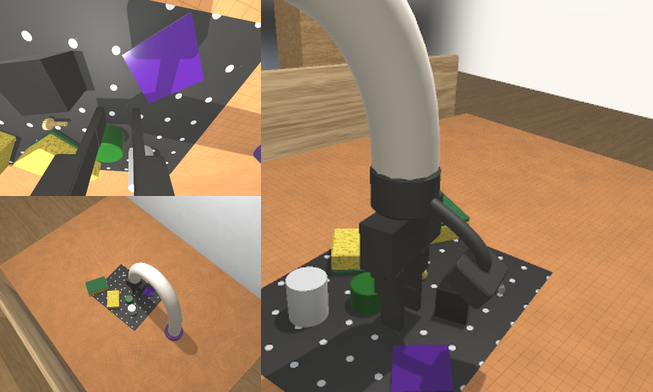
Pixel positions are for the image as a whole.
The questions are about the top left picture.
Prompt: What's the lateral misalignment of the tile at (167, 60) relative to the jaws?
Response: Measured sideways from the fingers, the position of the tile at (167, 60) is 1.7 in right.

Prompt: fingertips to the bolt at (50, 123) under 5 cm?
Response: No

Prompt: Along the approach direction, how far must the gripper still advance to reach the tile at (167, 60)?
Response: Ignoring sideways offset, the tile at (167, 60) is ahead of the fingertips along the gripper's axis by 0.4 in.

